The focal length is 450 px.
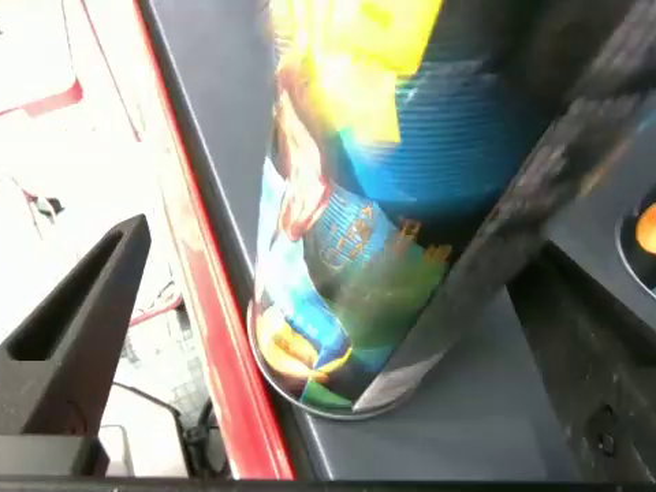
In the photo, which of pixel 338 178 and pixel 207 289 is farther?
pixel 207 289

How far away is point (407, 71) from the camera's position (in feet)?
0.196

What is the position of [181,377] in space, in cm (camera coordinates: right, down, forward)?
(-34.9, 31.3, 103.2)

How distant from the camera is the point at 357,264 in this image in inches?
3.52

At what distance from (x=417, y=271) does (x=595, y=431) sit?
4.4 cm

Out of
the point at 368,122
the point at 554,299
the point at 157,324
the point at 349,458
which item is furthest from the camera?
the point at 157,324

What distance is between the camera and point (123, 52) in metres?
0.304

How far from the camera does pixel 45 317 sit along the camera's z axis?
0.275ft

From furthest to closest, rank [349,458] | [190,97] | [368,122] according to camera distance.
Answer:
1. [190,97]
2. [349,458]
3. [368,122]

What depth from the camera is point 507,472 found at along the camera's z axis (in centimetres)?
15.4

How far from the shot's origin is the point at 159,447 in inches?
30.50

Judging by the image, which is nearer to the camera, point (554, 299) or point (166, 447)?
point (554, 299)

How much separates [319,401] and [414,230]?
0.086 meters

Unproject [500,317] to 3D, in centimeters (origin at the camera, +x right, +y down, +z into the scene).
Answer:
(6.7, 2.8, 18.1)

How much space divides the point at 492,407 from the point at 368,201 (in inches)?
4.74

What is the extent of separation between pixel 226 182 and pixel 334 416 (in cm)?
13.1

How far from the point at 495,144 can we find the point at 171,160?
0.712 feet

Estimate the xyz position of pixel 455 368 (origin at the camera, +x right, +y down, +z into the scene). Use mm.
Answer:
(47, 45, 171)

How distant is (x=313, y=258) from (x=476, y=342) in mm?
105

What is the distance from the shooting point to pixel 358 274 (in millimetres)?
91

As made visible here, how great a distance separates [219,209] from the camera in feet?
0.741

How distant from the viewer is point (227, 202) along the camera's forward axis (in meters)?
0.223
